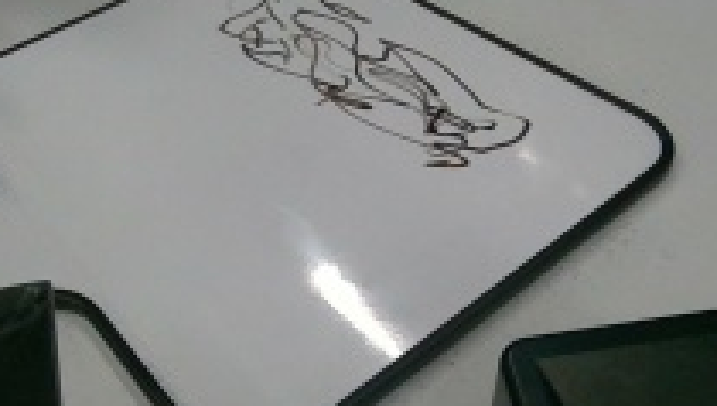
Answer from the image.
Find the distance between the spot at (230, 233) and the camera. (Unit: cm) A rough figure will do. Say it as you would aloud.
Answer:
twenty centimetres
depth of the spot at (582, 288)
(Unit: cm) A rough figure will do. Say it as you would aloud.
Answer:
eighteen centimetres
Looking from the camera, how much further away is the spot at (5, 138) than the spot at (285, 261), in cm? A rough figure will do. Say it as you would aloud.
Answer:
five centimetres
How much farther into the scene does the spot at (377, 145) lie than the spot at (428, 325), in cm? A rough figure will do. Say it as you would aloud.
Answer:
five centimetres
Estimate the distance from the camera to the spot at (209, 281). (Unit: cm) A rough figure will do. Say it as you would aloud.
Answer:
nineteen centimetres
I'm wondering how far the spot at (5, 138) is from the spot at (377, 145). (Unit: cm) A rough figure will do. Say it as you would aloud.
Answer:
twelve centimetres
